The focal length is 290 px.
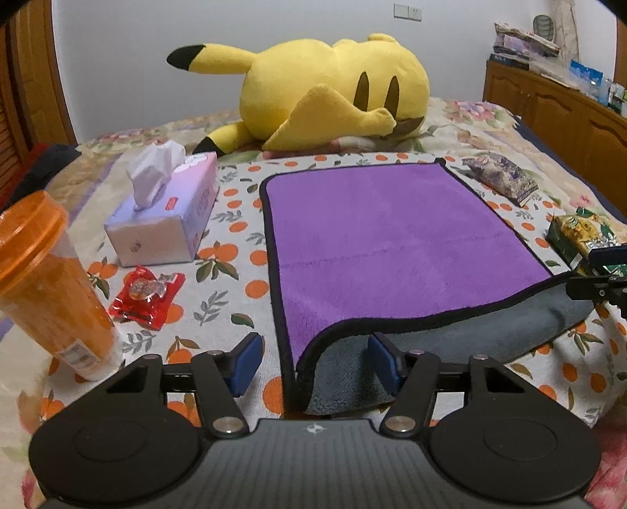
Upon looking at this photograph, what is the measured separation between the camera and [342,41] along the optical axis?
1.546 ft

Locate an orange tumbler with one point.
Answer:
(47, 290)

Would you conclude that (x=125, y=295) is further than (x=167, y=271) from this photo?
No

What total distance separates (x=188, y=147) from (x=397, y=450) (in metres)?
0.69

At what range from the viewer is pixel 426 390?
75 millimetres

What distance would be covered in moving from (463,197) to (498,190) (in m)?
0.09

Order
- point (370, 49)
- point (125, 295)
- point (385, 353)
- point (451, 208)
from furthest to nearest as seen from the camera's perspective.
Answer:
point (370, 49), point (451, 208), point (125, 295), point (385, 353)

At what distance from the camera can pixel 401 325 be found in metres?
0.18

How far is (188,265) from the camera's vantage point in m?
0.27

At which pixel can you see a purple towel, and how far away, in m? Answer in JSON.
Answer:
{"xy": [392, 235], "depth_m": 0.294}

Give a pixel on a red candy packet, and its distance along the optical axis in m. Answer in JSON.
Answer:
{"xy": [147, 296], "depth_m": 0.222}

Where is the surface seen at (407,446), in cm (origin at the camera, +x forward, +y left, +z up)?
(5.2, -1.9, -3.7)

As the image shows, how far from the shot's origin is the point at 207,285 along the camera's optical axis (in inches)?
9.86

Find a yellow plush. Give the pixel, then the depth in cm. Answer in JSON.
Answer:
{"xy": [325, 94], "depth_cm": 38.5}

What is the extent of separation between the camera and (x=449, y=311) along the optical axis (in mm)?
205

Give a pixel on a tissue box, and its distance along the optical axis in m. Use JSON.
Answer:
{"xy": [165, 215], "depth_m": 0.236}

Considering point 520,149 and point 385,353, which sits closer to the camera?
point 385,353

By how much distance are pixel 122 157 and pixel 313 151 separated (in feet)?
1.48

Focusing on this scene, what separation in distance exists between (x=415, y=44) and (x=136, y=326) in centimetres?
182.1

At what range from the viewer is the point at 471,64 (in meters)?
1.30

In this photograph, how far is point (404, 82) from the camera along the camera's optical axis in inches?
17.87

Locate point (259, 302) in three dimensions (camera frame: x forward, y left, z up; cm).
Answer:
(23.6, 4.7, -2.6)
